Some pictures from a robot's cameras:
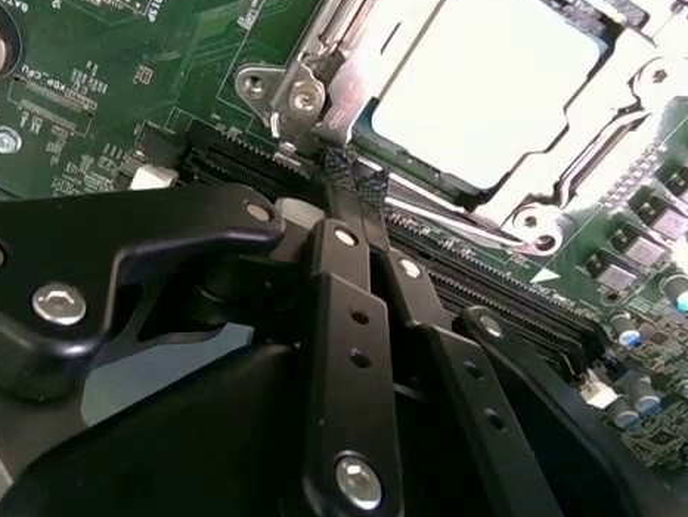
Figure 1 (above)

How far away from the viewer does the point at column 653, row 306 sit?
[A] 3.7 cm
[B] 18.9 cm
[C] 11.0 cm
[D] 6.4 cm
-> [B] 18.9 cm
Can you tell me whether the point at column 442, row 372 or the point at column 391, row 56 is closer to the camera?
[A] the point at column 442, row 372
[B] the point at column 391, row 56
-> [A] the point at column 442, row 372
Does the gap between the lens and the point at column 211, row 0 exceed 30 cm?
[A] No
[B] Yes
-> [A] No
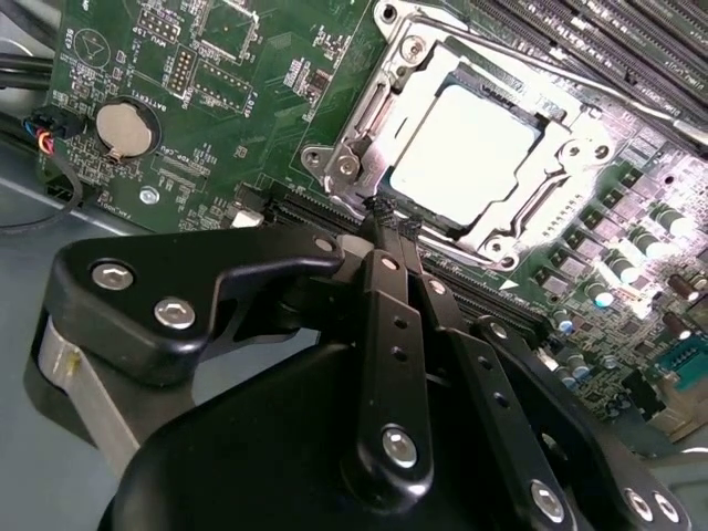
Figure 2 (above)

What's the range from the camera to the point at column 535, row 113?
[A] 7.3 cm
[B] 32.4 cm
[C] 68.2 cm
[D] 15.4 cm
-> [D] 15.4 cm
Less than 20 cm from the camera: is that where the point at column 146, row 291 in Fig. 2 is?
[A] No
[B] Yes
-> [B] Yes
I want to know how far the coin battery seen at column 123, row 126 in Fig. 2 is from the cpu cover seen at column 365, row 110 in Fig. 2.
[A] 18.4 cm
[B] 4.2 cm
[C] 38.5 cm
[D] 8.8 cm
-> [D] 8.8 cm
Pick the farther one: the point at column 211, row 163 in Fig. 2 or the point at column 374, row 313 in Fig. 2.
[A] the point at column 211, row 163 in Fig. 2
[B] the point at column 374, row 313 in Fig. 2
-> [A] the point at column 211, row 163 in Fig. 2
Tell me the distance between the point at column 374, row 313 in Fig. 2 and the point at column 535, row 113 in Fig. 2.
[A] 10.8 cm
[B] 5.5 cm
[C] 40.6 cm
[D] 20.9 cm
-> [A] 10.8 cm
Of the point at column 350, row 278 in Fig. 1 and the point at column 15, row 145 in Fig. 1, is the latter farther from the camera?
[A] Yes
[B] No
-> [A] Yes
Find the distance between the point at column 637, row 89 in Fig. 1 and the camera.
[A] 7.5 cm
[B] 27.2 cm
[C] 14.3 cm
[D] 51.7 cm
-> [C] 14.3 cm
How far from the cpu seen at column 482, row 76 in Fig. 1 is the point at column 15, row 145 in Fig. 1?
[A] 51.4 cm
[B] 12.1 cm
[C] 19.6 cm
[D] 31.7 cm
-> [B] 12.1 cm
